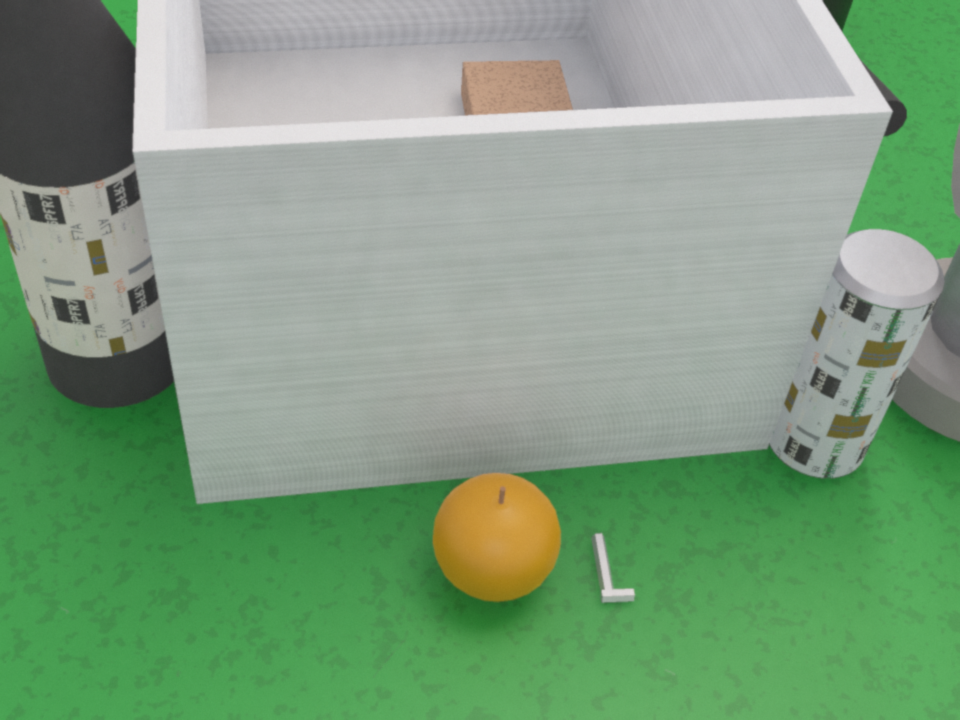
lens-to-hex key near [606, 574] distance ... 598 mm.
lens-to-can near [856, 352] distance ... 580 mm.
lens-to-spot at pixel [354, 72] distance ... 870 mm.
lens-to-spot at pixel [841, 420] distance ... 614 mm.
